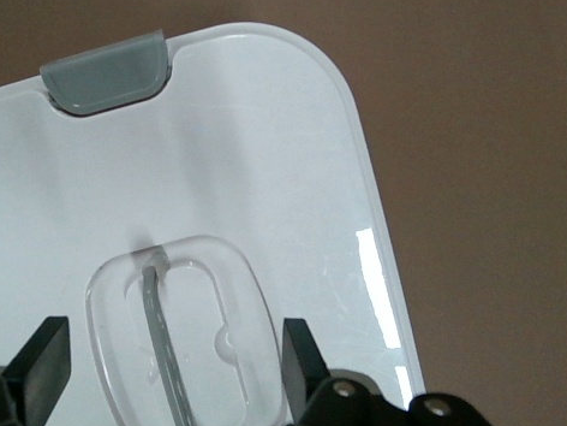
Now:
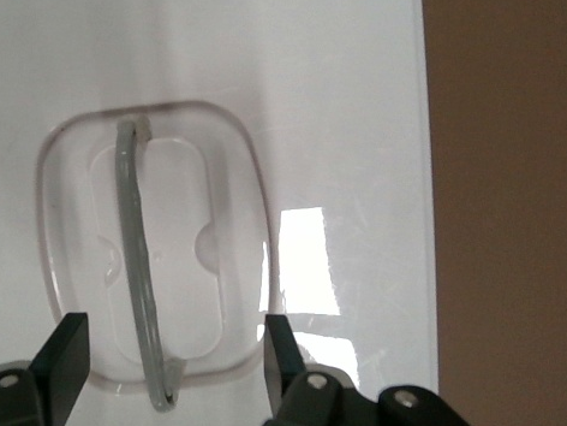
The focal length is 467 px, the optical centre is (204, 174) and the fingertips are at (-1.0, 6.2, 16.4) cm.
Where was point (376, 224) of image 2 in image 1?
[355, 311]
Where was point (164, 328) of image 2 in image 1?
[199, 412]
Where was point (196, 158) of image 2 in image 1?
[206, 277]
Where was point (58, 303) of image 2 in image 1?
[114, 402]
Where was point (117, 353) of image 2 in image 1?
out of view
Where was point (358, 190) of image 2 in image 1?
[336, 287]
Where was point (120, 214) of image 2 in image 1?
[149, 324]
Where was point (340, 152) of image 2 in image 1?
[318, 259]
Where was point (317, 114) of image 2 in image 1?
[296, 233]
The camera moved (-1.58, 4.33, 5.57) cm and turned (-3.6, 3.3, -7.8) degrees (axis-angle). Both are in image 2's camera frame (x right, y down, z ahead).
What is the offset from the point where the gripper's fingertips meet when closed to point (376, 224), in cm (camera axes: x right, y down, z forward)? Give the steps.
Match in image 1: (355, 311)
Lens distortion: small
Corrected for the turn = (355, 311) rotated by (3.6, -3.3, 7.8) degrees = (306, 295)
Shift in y = 295 - 224 = 71 px
Pixels from centre = 295 - 174 = 121 px
Depth = (focal length * move down - pixels from centre * move ahead) / shift = (467 * 4.33 - 121 * 5.57) / 71 = (2022.11 - 673.97) / 71 = 1348.14 / 71 = 19.0 cm
Right of the camera = (x - centre x) * depth / focal length = (376 - 204) * 19.0 / 467 = 7.0 cm
Down from the camera = (y - centre y) * depth / focal length = (224 - 174) * 19.0 / 467 = 2.0 cm
Offset = (right, down, depth) - fingertips = (7.0, 2.0, 19.0) - (-1.0, 6.2, 16.4) = (8.0, -4.2, 2.6) cm
If I closed now, would that point be between the fingertips? no
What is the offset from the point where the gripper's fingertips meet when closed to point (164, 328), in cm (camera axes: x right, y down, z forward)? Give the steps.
Match in image 1: (199, 412)
Lens distortion: small
Corrected for the turn = (199, 412) rotated by (3.6, -3.3, 7.8) degrees = (143, 373)
Shift in y = 373 - 328 = 45 px
Pixels from centre = 373 - 174 = 199 px
Depth = (focal length * move down - pixels from centre * move ahead) / shift = (467 * 4.33 - 199 * 5.57) / 45 = (2022.11 - 1108.43) / 45 = 913.68 / 45 = 20.3 cm
Right of the camera = (x - centre x) * depth / focal length = (164 - 204) * 20.3 / 467 = -1.7 cm
Down from the camera = (y - centre y) * depth / focal length = (328 - 174) * 20.3 / 467 = 6.7 cm
Offset = (right, down, depth) - fingertips = (-1.7, 6.7, 20.3) - (-1.0, 6.2, 16.4) = (-0.7, 0.5, 3.9) cm
If I closed now, would that point be between the fingertips? no
